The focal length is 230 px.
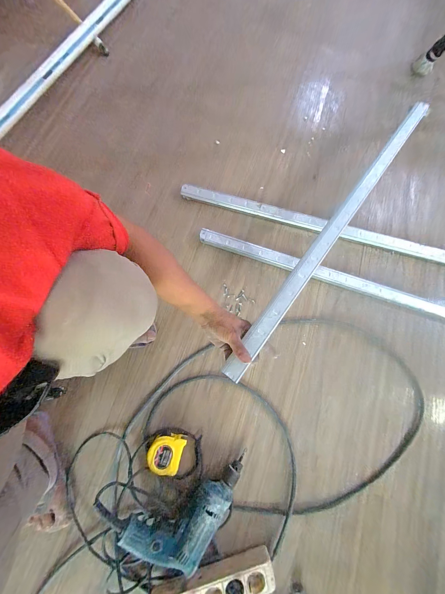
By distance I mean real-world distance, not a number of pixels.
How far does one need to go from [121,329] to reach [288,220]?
602 millimetres

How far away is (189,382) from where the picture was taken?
0.591 m

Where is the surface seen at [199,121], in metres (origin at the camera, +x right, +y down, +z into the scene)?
(-0.084, -0.634, 0.826)

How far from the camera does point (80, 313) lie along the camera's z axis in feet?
0.775

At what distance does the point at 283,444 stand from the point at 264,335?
1.070ft

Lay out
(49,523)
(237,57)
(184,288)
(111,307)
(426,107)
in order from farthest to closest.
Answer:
(237,57) → (426,107) → (49,523) → (184,288) → (111,307)

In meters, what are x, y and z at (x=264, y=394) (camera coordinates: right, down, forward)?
(0.109, 0.254, 0.596)

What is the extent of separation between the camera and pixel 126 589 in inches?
18.16

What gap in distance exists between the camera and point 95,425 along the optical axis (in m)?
0.558

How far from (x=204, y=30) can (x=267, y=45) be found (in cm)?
29.7

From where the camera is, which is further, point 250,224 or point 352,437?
point 250,224

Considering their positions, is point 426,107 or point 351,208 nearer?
point 351,208

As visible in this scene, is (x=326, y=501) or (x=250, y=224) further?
(x=250, y=224)

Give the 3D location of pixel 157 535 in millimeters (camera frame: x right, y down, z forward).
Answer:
(-127, 467, 449)

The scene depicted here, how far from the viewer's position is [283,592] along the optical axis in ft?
1.590

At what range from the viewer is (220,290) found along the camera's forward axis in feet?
2.156

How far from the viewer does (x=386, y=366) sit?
0.608m

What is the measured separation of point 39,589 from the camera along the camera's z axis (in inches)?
18.48

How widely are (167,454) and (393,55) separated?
212.8 cm

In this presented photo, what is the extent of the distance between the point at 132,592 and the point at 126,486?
0.213 m

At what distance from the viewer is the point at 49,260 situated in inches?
8.46

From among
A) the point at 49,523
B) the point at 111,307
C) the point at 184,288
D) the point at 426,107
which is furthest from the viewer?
the point at 426,107

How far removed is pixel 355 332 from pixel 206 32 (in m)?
1.419
